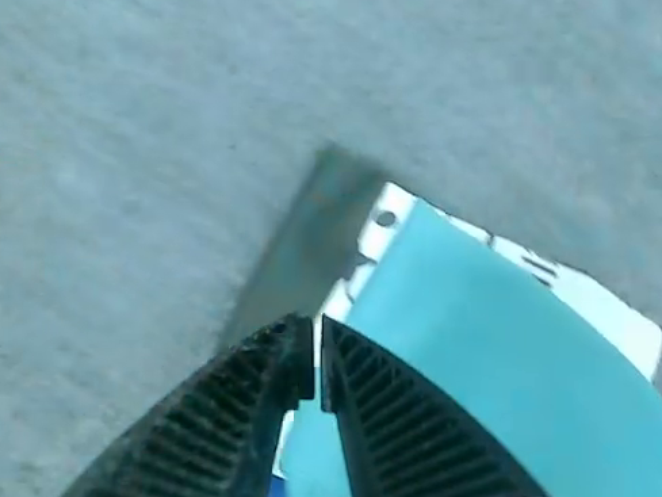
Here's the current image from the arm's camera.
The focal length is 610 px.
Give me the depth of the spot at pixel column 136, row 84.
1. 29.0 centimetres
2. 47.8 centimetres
1.
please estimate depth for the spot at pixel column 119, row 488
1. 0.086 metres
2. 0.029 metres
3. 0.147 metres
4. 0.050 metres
1.
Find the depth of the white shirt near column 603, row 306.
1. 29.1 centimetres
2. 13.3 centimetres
1.
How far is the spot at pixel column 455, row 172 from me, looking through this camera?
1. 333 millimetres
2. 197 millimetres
1.
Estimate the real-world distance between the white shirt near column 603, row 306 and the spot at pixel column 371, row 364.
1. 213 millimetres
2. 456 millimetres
1.
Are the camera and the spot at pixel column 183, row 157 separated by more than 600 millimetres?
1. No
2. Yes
1.
